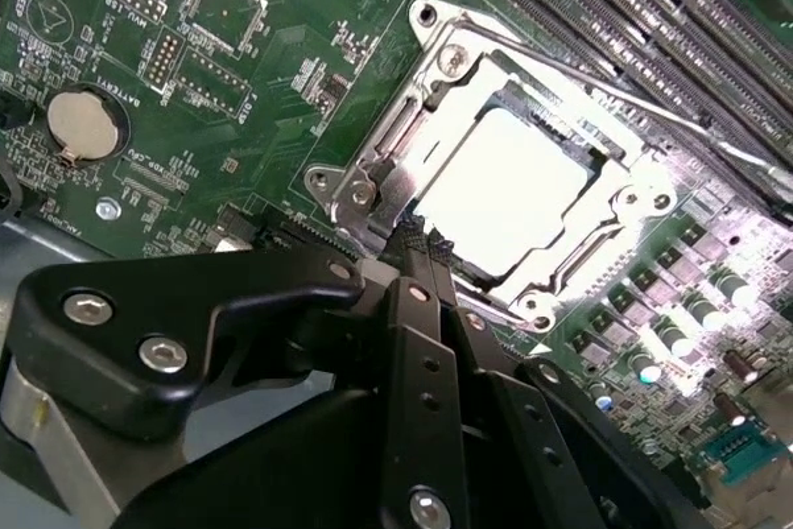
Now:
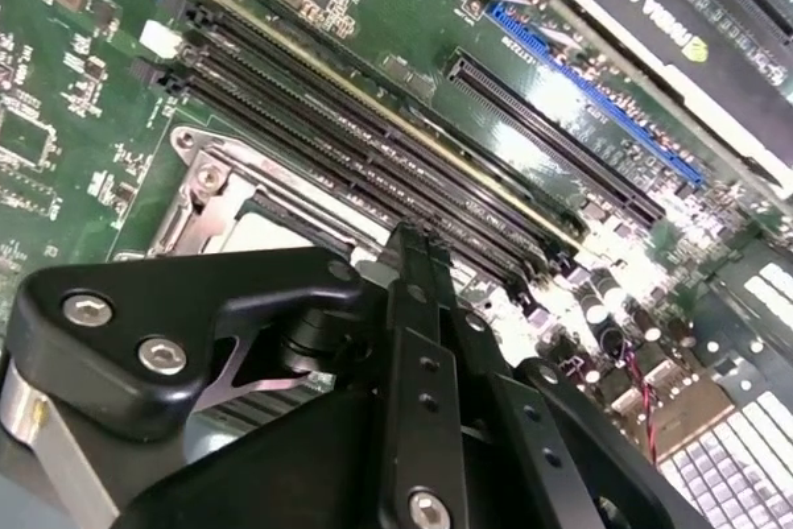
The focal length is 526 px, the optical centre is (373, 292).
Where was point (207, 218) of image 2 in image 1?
[440, 117]
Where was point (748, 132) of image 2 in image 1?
out of view
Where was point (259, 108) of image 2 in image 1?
out of view
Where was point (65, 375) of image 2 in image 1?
on the gripper
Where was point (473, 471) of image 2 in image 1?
on the gripper
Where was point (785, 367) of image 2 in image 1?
out of view
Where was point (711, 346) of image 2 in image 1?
out of view
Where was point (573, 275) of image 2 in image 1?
out of view
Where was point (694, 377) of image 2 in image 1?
out of view
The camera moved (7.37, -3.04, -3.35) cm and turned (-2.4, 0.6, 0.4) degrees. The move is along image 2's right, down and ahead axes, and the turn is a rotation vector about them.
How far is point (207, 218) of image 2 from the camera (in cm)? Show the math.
In image 1: (440, 117)
Lens distortion: small
Without the rotation = (440, 117) rotated by (2.4, -0.6, -0.4) degrees = (434, 92)
Disparity in x = 434 - 207 = 227 px
Pixels from centre = 434 - 373 = 61 px
Depth = (focal length * move right - pixels from centre * move ahead) / disparity = (526 * 7.37 - 61 * (-3.35)) / 227 = (3876.62 - (-204.35)) / 227 = 4080.97 / 227 = 18.0 cm
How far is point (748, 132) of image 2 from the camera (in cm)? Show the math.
In image 1: out of view, so can't triangulate
Depth: about 10.1 cm
